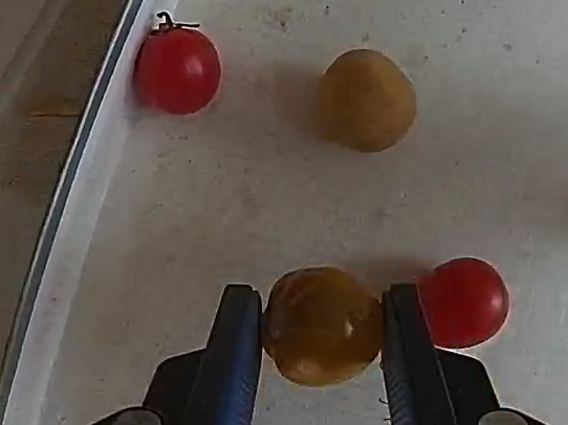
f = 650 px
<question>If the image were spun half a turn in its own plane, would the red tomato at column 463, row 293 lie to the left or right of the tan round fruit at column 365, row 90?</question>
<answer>left</answer>
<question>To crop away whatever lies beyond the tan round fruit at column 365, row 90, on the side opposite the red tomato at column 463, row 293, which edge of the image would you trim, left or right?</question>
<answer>left</answer>
